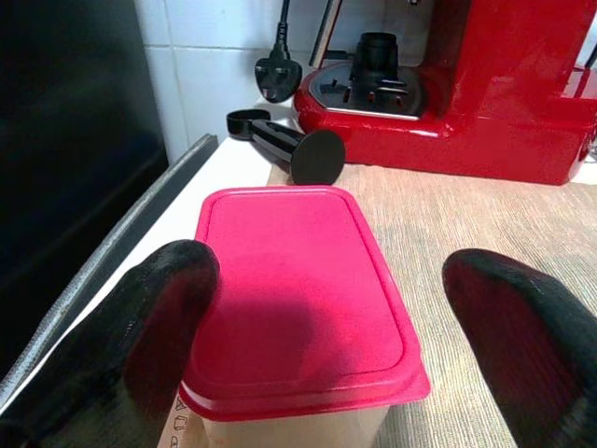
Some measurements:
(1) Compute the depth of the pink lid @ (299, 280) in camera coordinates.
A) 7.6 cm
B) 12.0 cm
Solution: B)
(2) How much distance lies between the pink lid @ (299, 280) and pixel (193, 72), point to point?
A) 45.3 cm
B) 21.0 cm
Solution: A)
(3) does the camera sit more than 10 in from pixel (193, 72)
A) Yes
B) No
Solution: A)
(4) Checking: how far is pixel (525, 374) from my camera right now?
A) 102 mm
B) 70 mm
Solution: B)
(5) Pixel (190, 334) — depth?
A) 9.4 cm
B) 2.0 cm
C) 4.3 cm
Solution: A)
